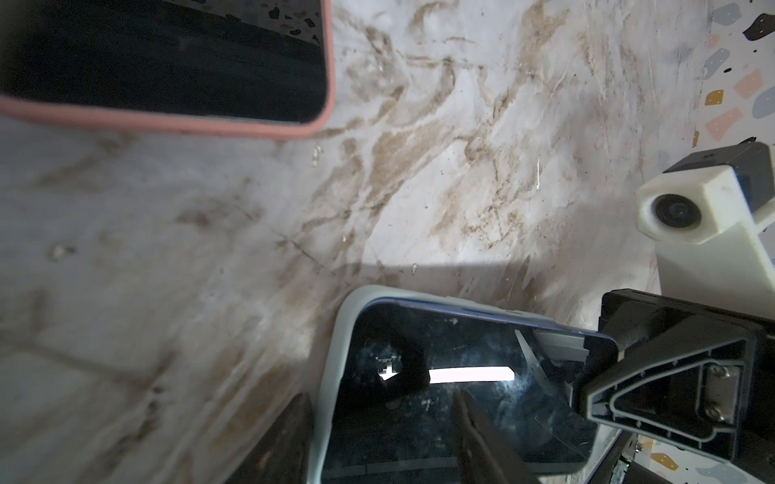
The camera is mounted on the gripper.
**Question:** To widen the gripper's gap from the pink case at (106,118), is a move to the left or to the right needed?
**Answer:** right

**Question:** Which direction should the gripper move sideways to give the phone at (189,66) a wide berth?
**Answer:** right

